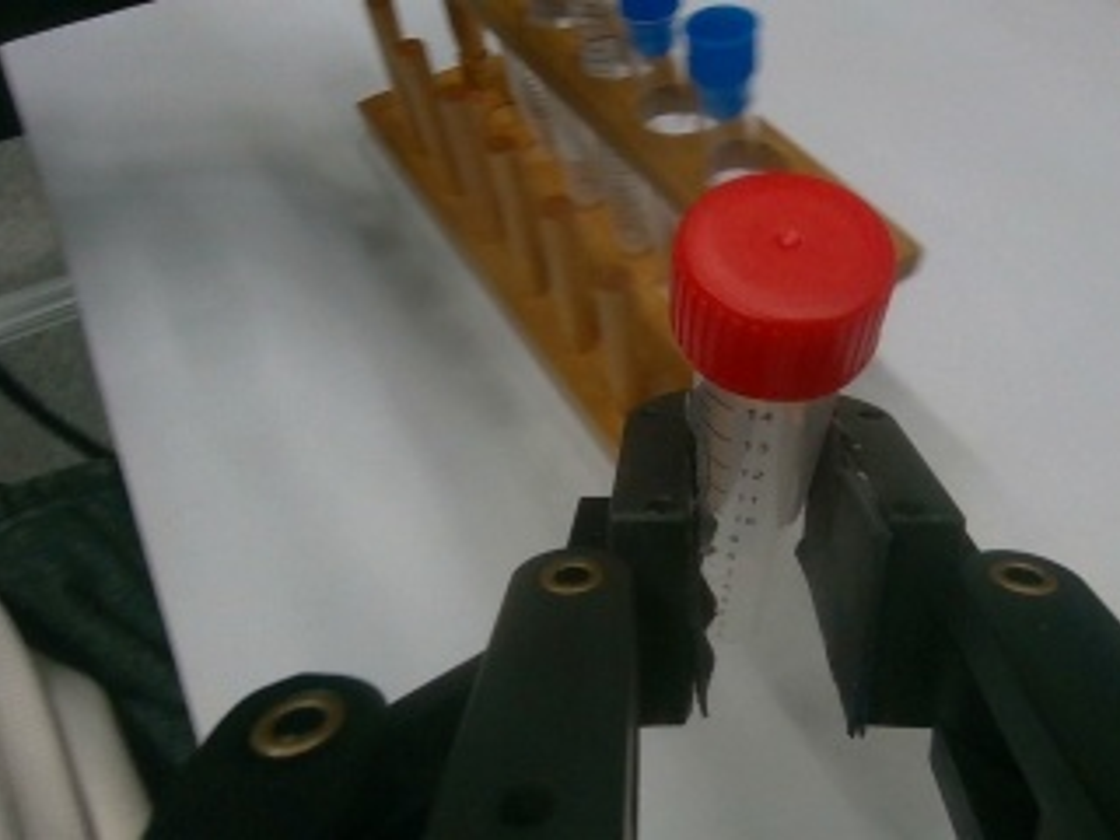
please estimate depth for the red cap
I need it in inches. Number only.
2.2
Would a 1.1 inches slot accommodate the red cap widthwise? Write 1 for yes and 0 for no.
1
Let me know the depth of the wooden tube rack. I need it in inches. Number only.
8.9
